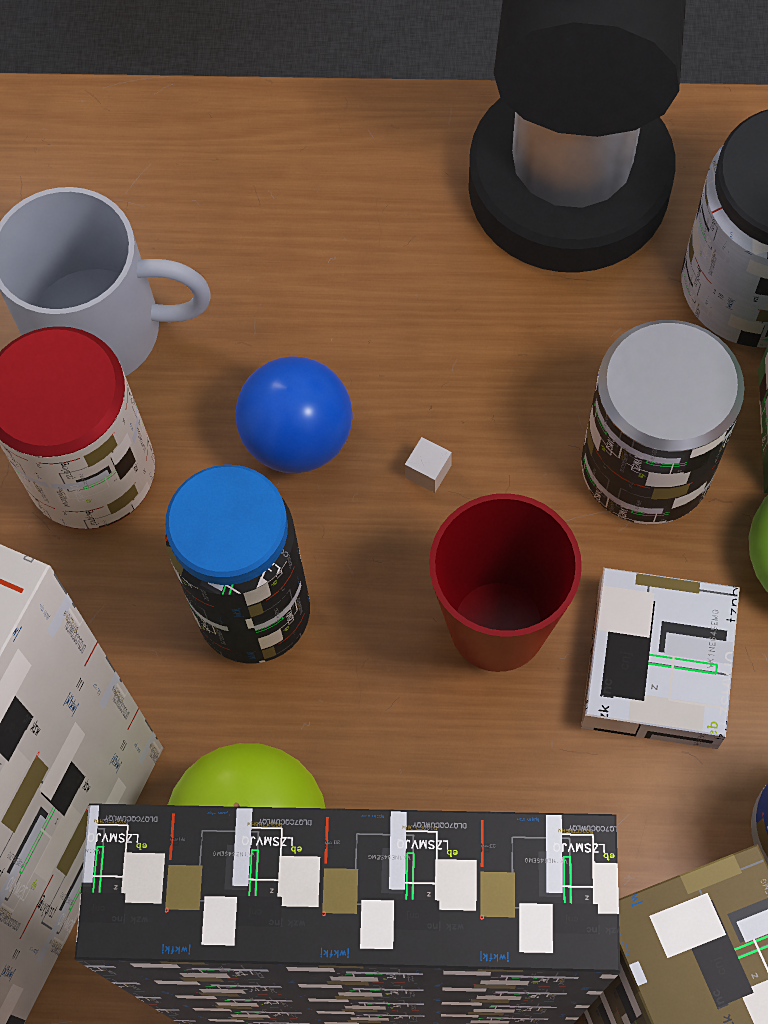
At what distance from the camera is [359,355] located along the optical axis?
38.54 inches

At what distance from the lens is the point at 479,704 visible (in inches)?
35.40

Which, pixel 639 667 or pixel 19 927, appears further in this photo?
pixel 639 667

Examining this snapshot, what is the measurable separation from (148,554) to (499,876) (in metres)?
0.402

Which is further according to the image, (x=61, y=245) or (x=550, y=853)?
(x=61, y=245)

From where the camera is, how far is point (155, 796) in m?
0.885

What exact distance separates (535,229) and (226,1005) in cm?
47.4

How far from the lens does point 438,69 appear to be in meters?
2.029

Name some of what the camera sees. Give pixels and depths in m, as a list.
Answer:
- can [660,420]: 0.838 m

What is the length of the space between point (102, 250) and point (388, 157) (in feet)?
0.613

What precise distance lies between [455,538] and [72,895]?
0.862 feet

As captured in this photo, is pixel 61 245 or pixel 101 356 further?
pixel 61 245

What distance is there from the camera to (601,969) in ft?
1.889

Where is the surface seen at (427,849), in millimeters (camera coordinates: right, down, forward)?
(15, 120, 592)

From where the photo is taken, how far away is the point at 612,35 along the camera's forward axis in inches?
31.54

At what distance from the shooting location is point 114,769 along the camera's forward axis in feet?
2.690

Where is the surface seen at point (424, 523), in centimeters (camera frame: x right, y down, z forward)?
(2.3, 0.6, 93.9)

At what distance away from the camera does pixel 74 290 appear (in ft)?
3.266
